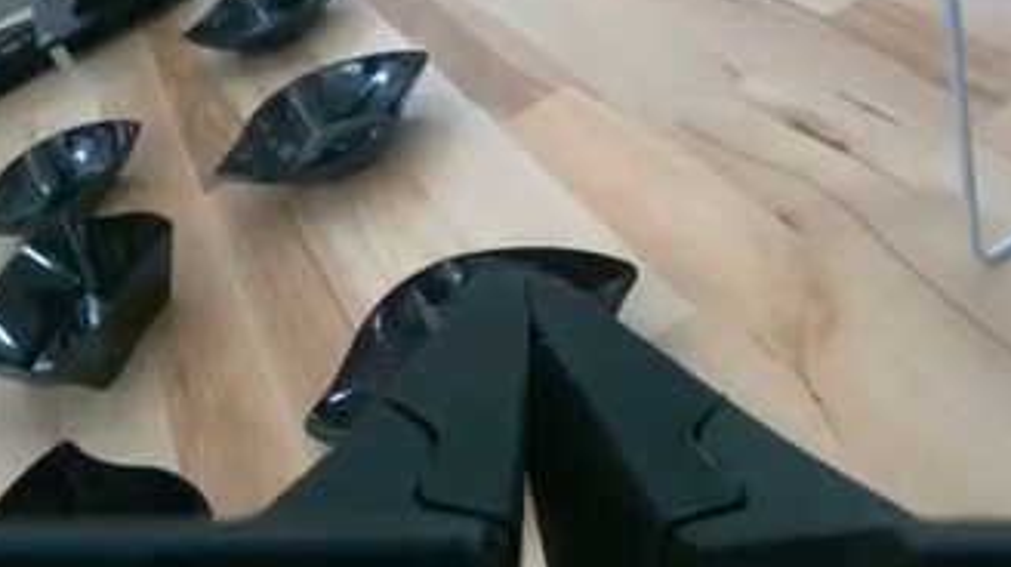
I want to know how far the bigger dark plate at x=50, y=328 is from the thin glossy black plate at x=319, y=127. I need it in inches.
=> About 5.9 in
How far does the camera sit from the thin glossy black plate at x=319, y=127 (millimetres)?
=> About 475 mm
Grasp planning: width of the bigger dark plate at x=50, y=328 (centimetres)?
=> About 9.1 cm
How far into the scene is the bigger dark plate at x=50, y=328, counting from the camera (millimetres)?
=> About 444 mm
